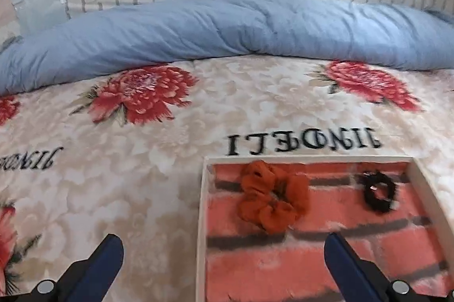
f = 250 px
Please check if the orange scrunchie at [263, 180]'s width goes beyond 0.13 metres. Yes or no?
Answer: no
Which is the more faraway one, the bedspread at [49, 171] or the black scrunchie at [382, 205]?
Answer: I'd go with the bedspread.
